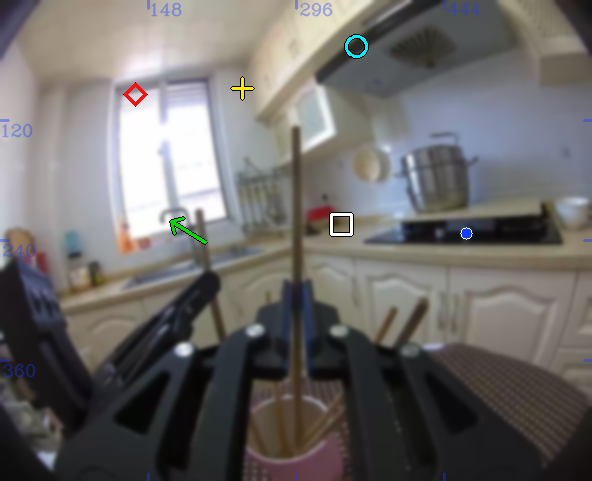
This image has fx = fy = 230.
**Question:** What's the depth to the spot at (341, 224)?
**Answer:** 1.61 m

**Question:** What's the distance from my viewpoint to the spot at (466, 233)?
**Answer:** 0.54 m

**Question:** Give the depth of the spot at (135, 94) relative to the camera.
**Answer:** 1.23 m

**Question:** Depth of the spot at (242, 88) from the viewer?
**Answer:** 1.64 m

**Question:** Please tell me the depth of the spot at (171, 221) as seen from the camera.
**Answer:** 1.43 m

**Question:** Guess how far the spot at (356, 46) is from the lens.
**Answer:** 0.61 m

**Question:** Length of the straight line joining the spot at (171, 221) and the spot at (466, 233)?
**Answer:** 1.64 m

